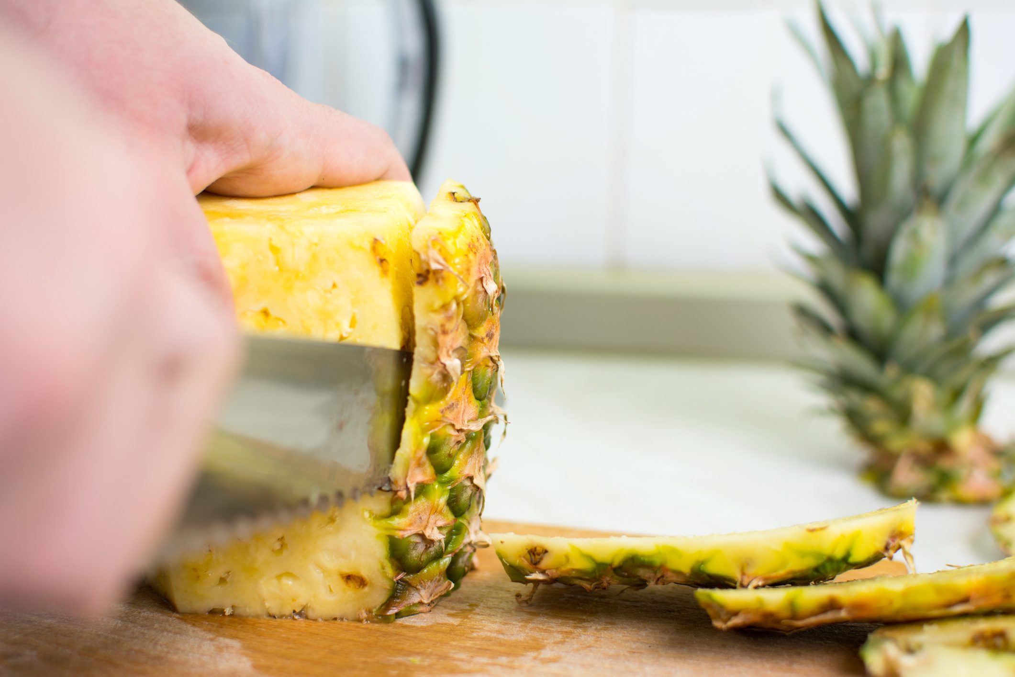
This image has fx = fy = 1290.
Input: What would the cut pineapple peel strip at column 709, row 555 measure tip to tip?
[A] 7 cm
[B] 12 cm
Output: [B]
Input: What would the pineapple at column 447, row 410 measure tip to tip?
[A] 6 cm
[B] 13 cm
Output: [B]
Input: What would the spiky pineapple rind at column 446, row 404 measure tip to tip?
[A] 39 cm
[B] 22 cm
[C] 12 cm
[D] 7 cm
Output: [C]
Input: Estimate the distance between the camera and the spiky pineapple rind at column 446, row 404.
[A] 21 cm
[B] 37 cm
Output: [B]
